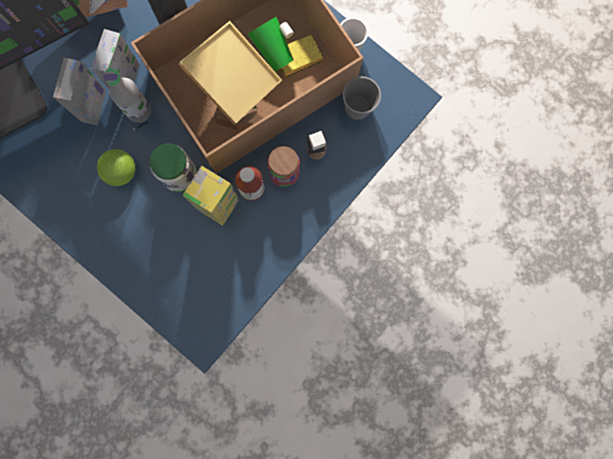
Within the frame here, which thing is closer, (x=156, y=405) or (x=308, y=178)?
(x=308, y=178)

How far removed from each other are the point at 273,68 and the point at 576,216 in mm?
1313

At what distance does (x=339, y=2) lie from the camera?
2.266m

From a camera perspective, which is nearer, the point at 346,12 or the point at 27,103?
the point at 27,103

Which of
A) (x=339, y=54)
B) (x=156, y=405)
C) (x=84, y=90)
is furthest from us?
(x=156, y=405)

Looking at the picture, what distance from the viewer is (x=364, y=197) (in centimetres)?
218.3

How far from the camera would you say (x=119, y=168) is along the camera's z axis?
139.6 cm

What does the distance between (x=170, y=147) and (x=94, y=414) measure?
3.835 ft

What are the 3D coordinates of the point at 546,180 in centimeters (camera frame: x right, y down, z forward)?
(85.2, -17.3, 220.4)

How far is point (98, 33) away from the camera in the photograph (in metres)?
1.510

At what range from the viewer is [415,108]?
150.5 cm

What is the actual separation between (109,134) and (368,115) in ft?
2.044

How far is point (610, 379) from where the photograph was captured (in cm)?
212.7

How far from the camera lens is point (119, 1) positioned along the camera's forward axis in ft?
4.781

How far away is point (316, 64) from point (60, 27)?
1.897ft

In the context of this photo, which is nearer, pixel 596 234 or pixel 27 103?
pixel 27 103

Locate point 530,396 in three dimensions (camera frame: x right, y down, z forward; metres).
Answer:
(0.761, 0.569, 2.114)

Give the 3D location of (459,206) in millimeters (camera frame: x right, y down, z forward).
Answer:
(537, -82, 2186)

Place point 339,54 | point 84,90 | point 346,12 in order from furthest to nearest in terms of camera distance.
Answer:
point 346,12 > point 339,54 > point 84,90

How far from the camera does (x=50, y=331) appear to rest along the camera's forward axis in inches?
82.87

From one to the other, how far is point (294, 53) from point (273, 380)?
112.0cm

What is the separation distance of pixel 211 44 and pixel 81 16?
0.283 m

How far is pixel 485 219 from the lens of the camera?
7.161 ft
